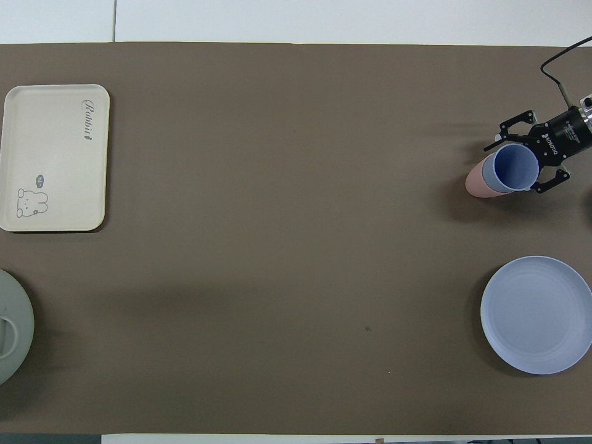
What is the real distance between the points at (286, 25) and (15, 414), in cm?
95.4
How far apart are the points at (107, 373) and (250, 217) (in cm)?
40.9
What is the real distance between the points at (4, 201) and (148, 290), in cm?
34.3
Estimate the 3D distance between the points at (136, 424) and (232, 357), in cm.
22.1
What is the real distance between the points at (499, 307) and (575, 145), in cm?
32.9
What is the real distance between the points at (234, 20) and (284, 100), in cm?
21.3
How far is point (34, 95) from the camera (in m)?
0.89
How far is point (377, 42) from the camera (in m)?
0.90
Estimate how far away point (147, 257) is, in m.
0.85
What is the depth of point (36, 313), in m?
0.83
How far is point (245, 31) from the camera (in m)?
0.91
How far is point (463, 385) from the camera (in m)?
0.82
